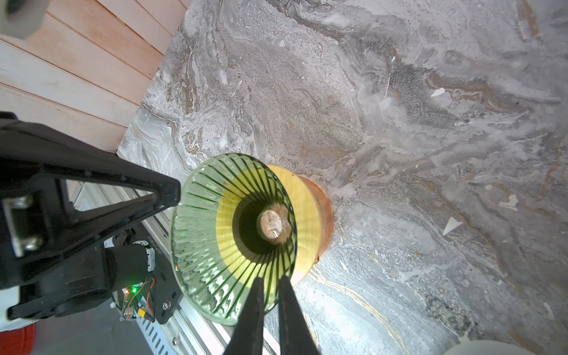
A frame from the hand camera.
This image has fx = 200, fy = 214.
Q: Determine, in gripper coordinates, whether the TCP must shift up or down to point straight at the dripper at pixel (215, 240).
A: It's down.
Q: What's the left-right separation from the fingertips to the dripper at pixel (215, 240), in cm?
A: For the dripper at pixel (215, 240): 4 centimetres left.
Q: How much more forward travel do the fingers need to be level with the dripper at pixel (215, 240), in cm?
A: 6 centimetres more.
